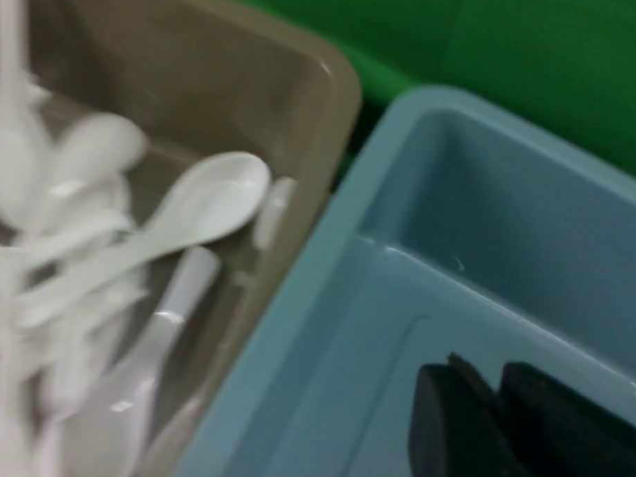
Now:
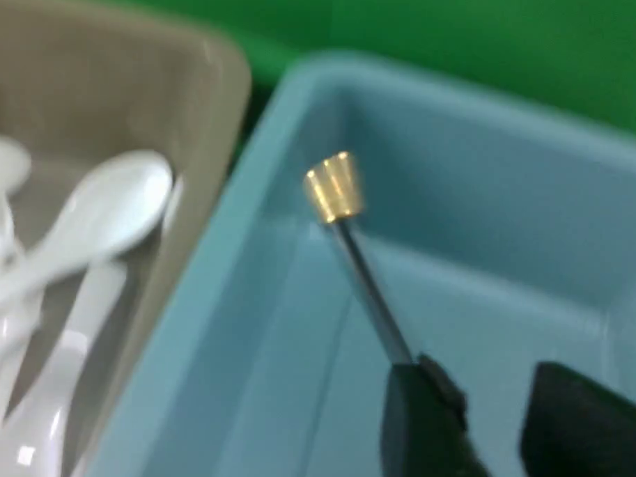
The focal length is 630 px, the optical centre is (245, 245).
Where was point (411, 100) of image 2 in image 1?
[513, 144]
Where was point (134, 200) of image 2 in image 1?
[234, 192]
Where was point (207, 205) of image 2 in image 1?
[309, 221]
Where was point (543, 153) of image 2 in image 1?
[631, 212]
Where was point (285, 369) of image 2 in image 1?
[349, 368]
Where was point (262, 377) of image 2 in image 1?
[326, 372]
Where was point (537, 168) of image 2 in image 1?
[623, 224]
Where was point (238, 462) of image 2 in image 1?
[295, 445]
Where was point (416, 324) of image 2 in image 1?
[477, 347]
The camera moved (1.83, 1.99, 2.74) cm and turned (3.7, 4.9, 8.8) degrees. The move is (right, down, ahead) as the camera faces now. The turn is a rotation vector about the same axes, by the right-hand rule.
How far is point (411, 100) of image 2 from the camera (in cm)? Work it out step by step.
Same point in image 1: (513, 144)
Lens distortion: small
Corrected for the turn = (513, 144) rotated by (-3.7, -4.9, -8.8) degrees = (435, 154)
Parallax in y = 154 - 100 = 54 px
Pixels from centre = 154 - 245 = -91 px
Depth = (focal length × move down - pixels from centre × move ahead) / parallax = (630 × 1.99 - (-91) × 2.74) / 54 = (1253.7 - (-249.34)) / 54 = 1503.04 / 54 = 27.8 cm
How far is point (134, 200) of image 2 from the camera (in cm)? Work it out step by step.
Same point in image 1: (234, 192)
Lens distortion: small
Corrected for the turn = (234, 192) rotated by (-3.7, -4.9, -8.8) degrees = (175, 239)
Parallax in x = 175 - 134 = 41 px
Pixels from centre = 175 - 245 = -70 px
Depth = (focal length × move right - pixels from centre × move ahead) / parallax = (630 × 1.83 - (-70) × 2.74) / 41 = (1152.9 - (-191.8)) / 41 = 1344.7 / 41 = 32.8 cm
